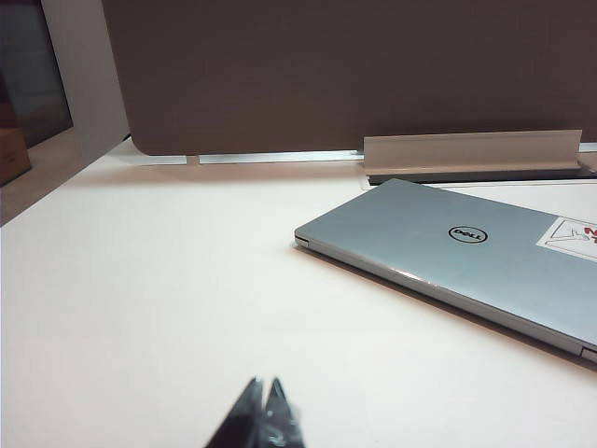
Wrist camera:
How far apart, point to point, are the spot at pixel x=481, y=297 and the closed laptop at x=466, y=253 (mm)? -> 77
How far apart, point to point, are the spot at pixel x=56, y=85 and the spot at pixel x=163, y=319 (mm)? -> 4761
How far apart, point to point, are the spot at pixel x=12, y=58 and the spot at pixel x=225, y=172 (mm)? -> 4111
How far apart, point to point, are the spot at pixel x=174, y=184 and the spot at pixel x=50, y=68 (mm)? -> 4398
How far away from the viewer does the spot at pixel x=481, y=297 sit (mm)? -> 368
